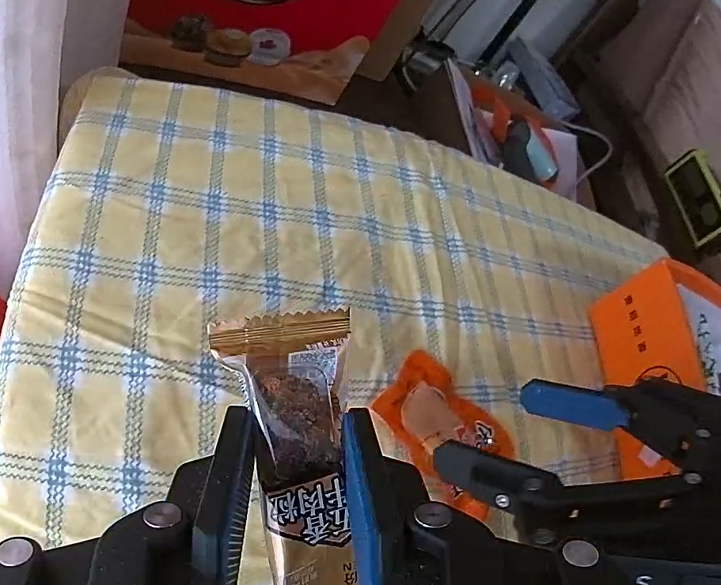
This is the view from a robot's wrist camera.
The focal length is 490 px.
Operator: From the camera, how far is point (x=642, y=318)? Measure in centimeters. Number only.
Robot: 29.5
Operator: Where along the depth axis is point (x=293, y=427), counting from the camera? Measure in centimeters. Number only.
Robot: 11.9
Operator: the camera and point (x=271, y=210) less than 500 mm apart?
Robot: Yes
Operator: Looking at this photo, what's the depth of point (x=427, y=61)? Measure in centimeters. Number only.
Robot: 87.2
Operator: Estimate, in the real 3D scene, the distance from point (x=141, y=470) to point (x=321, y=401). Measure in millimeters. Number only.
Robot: 89
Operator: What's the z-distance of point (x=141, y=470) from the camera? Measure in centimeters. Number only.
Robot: 16.1
